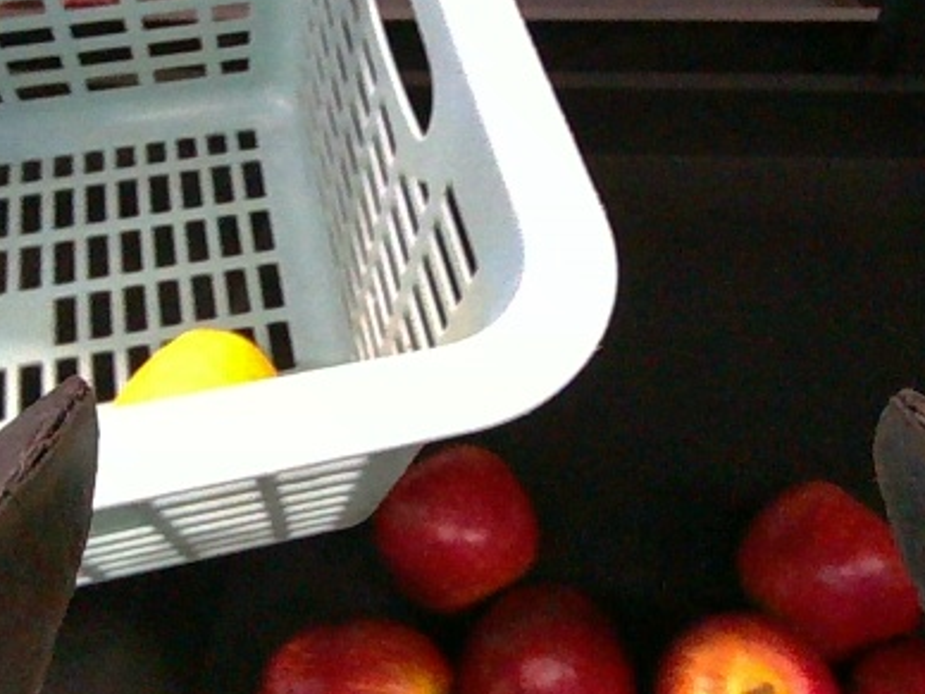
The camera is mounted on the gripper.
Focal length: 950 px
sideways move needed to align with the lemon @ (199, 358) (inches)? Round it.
3 inches left

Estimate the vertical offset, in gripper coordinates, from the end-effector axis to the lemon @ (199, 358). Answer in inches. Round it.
5 inches down

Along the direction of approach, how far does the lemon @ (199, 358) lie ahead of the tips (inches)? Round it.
7 inches

